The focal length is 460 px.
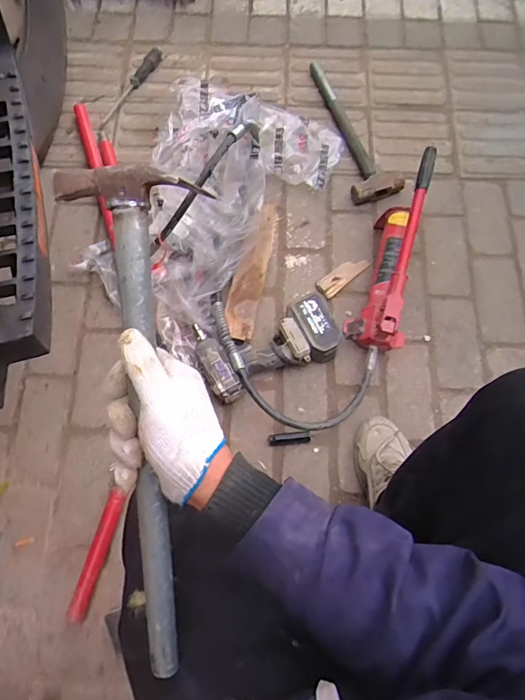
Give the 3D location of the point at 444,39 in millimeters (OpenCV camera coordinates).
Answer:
(496, -847, 1245)

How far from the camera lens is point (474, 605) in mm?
329

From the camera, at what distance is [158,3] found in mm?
1224

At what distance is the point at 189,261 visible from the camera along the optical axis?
37.79 inches

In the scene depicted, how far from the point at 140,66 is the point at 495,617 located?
1.289m

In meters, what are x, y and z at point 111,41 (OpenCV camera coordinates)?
(-0.390, -0.793, 1.176)

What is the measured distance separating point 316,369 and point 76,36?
3.528ft

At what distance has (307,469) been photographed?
0.813m

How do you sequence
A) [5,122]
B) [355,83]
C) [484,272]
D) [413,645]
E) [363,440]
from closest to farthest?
1. [413,645]
2. [5,122]
3. [363,440]
4. [484,272]
5. [355,83]

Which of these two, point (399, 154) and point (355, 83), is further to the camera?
point (355, 83)

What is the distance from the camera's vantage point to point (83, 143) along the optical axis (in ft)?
3.446

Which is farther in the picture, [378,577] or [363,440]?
[363,440]

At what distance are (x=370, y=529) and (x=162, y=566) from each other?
19.0cm

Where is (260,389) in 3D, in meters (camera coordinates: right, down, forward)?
(-0.003, 0.073, 0.861)

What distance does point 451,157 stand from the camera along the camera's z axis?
1.092 m

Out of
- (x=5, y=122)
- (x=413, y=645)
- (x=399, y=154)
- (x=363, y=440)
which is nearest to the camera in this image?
(x=413, y=645)

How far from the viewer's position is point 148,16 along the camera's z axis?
120.3 cm

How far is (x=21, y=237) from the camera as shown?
46.8 cm

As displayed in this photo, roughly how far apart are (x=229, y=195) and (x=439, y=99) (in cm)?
74.2

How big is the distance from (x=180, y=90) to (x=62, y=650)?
3.636 feet

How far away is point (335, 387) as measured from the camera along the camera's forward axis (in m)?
0.892

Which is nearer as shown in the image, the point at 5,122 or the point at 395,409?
the point at 5,122

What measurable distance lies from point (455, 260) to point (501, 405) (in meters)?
0.702
